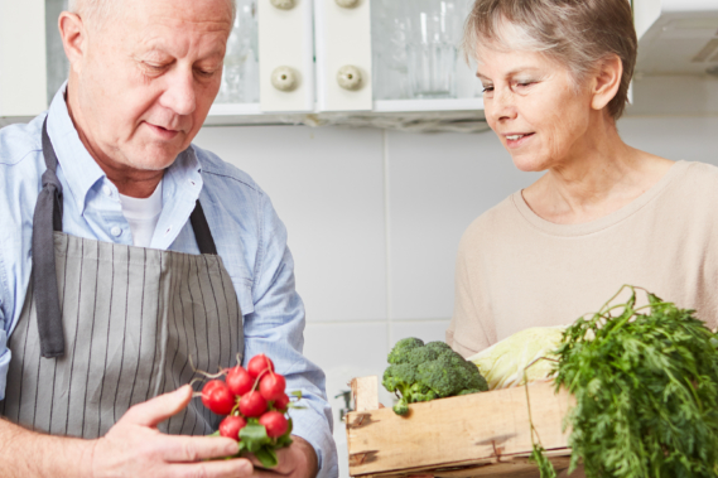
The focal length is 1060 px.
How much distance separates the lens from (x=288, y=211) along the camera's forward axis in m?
2.35

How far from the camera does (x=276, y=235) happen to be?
1483 mm

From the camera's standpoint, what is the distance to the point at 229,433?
1.00 metres

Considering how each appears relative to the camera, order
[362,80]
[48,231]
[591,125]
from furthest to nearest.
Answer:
[362,80] → [591,125] → [48,231]

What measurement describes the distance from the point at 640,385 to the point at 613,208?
0.68 metres

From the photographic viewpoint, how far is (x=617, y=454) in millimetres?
841

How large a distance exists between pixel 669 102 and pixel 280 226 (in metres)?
1.22

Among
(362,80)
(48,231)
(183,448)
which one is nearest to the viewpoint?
(183,448)

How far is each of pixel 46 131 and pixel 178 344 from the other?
33 cm

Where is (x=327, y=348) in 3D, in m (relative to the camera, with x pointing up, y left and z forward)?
(-0.24, 0.07, 2.33)

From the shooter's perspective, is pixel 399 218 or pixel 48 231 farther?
pixel 399 218

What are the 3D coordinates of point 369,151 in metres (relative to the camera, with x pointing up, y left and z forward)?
(0.19, -0.02, 2.36)

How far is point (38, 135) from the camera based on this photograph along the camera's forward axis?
4.56ft

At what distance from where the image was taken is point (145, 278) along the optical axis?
4.35ft

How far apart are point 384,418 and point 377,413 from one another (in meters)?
0.01

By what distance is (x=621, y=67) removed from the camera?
151 cm

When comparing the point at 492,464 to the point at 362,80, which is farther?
the point at 362,80

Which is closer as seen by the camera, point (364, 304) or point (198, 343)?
point (198, 343)

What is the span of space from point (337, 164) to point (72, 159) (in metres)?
1.06

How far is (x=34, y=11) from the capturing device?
2.00 metres

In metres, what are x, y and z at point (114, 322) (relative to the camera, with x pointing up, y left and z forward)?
(-0.10, 0.30, 1.31)

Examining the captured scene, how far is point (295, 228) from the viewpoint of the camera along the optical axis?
7.70 feet

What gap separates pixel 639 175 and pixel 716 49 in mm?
780
